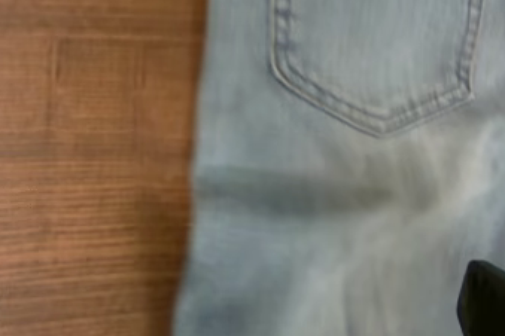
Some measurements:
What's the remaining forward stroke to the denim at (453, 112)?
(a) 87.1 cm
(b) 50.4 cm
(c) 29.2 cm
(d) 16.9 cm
(d)
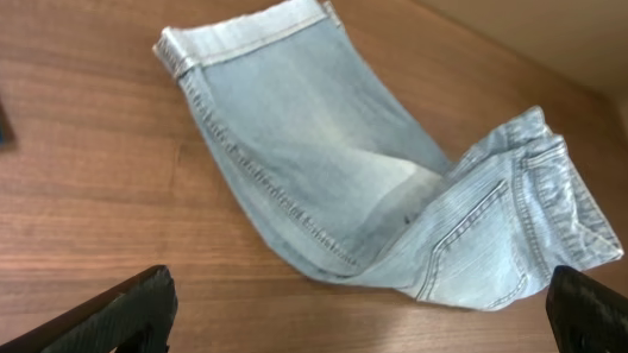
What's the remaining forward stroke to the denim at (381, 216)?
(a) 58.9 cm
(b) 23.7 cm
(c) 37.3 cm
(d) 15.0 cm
(b)
